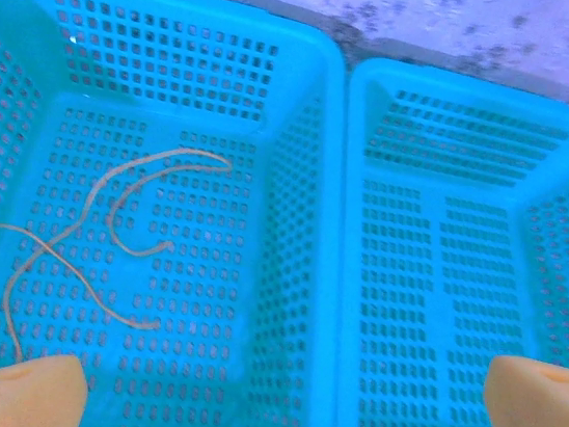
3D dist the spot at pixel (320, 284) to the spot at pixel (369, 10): 22.4 centimeters
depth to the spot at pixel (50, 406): 8.0 centimeters
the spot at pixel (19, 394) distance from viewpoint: 7.1 centimeters
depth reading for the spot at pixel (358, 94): 29.9 centimeters
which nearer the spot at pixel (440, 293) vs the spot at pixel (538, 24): the spot at pixel (538, 24)
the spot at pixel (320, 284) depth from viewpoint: 23.7 centimeters
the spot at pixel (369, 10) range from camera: 32.5 centimeters
